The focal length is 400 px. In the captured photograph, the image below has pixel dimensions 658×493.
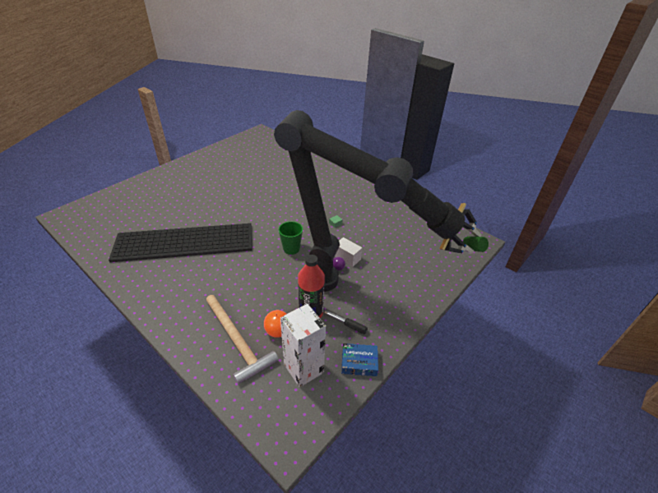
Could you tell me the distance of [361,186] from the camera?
1600 mm

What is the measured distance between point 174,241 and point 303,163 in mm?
594

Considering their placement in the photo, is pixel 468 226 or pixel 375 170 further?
pixel 468 226

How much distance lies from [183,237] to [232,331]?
439 mm

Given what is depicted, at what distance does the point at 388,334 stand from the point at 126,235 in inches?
35.27

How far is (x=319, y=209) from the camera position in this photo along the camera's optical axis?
1021 mm

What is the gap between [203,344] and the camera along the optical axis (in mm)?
1038

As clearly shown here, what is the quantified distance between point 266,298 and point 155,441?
32.41 inches

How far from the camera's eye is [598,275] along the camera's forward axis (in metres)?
2.229

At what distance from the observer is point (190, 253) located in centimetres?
126.8

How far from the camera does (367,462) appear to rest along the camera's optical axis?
147.6 cm

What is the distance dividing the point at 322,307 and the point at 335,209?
0.493 meters

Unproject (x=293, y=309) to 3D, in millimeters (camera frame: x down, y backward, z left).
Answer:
(177, -1132, 101)

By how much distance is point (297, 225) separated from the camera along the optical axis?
1285 millimetres

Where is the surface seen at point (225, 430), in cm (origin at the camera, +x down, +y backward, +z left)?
(70.7, -154.3, 39.5)

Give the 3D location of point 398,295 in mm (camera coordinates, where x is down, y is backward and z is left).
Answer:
(144, -1182, -204)

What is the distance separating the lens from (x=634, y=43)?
1508mm

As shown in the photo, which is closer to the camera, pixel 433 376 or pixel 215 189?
pixel 215 189

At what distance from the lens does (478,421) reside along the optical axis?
160.2 centimetres

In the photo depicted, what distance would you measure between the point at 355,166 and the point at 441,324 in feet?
4.343

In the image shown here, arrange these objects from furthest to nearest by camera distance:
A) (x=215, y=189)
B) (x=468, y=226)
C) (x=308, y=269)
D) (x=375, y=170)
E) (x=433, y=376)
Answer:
(x=433, y=376)
(x=215, y=189)
(x=308, y=269)
(x=468, y=226)
(x=375, y=170)

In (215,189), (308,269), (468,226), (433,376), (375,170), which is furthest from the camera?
(433,376)
